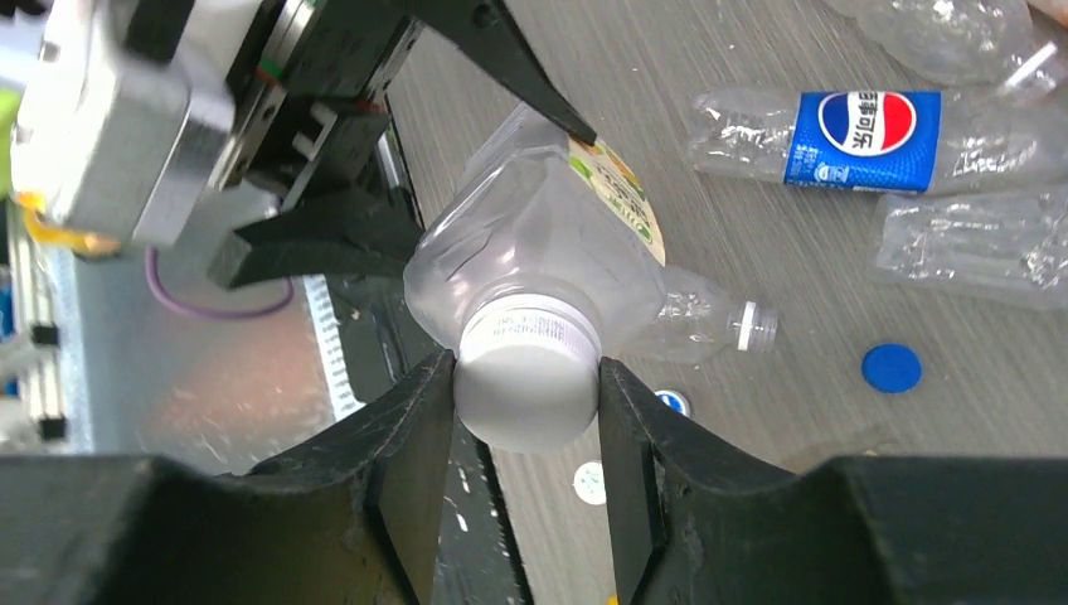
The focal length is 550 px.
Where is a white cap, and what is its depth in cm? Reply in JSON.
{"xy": [528, 356], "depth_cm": 13.6}
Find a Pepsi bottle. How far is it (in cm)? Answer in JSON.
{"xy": [928, 141], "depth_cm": 30.6}
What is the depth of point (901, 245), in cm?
30.3
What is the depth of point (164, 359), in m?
0.584
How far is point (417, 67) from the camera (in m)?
0.512
